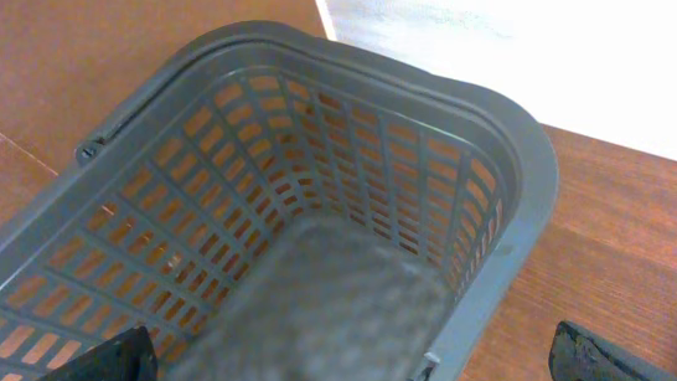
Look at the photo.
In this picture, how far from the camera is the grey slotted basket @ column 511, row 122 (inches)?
Around 9.1 inches.
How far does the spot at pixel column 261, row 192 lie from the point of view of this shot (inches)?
Roughly 18.9 inches from the viewpoint.
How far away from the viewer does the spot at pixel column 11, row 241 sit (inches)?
Approximately 10.9 inches.
